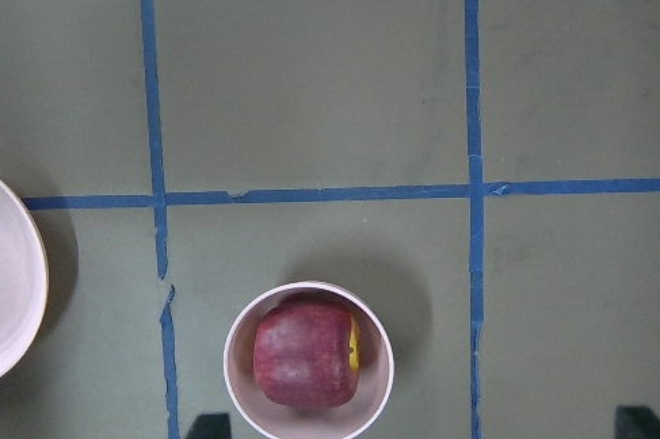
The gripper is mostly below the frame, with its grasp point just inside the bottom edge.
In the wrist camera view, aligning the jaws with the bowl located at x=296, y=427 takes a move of 0.070 m left and 0.137 m down.
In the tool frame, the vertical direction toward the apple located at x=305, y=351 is down.
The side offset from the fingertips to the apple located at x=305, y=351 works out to 0.061 m left.
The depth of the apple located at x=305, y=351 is 0.433 m.
